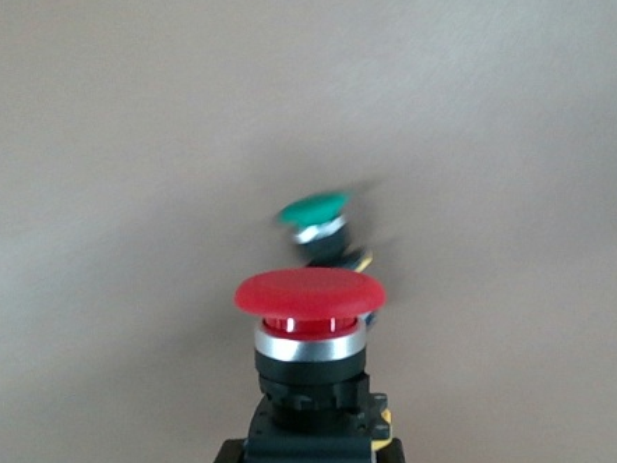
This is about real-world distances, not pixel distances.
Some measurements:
Prompt: distance the spot at (201, 453) and the spot at (9, 154)
Response: ~228 mm

Prompt: How far does the camera sit from the spot at (95, 290)?
Response: 352 mm.

Prompt: If you stretched a string from the spot at (420, 324) straight to the spot at (166, 115), how long would it be?
Response: It's about 199 mm.

Prompt: Camera-wise, the spot at (485, 89) or the spot at (201, 453), which is closer?
Response: It looks like the spot at (485, 89) is nearer.

Prompt: Compute the depth of the spot at (610, 380) in camera coordinates.
Response: 329 mm.

